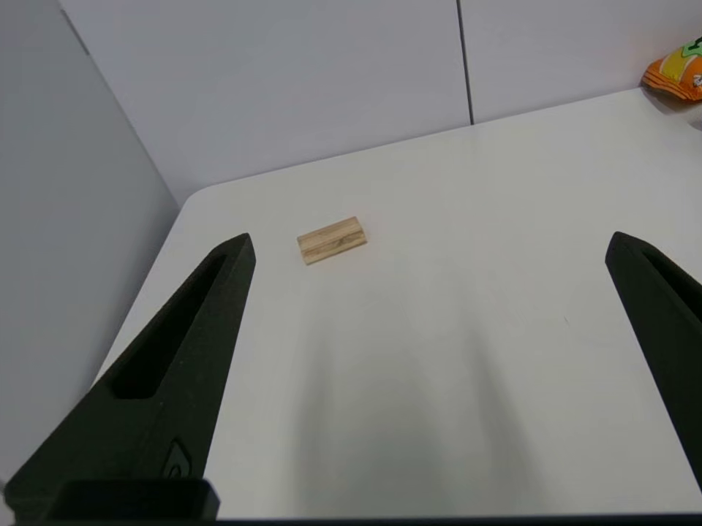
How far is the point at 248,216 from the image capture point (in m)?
0.56

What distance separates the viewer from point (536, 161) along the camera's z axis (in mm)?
480

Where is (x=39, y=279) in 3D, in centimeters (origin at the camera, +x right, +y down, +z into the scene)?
(-23.7, 1.3, 38.5)

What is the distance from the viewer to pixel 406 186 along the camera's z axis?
0.51 metres

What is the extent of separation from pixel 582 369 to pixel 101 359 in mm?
392

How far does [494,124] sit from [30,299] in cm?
50.4

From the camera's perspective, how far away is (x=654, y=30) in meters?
0.52

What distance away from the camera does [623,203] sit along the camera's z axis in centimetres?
38.7

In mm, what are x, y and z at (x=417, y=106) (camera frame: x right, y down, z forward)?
(84, -194, 579)

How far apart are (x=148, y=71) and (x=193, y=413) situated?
0.57m

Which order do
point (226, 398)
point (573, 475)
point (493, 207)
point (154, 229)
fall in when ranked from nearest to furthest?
1. point (573, 475)
2. point (226, 398)
3. point (493, 207)
4. point (154, 229)

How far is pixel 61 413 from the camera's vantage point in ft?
1.22

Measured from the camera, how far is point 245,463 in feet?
0.98

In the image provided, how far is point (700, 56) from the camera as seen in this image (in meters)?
0.46

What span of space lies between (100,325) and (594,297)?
16.33 inches

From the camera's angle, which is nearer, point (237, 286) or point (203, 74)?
point (237, 286)

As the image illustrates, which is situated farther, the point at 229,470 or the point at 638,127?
the point at 638,127

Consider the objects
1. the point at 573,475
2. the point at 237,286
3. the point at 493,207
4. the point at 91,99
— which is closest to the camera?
the point at 237,286

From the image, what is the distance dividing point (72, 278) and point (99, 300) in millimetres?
37

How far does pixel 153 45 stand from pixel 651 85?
572 mm

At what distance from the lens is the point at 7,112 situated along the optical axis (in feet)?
1.32

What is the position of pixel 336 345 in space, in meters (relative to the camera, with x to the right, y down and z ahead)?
(-0.010, 0.061, 0.355)

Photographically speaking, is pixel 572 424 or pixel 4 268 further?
pixel 4 268
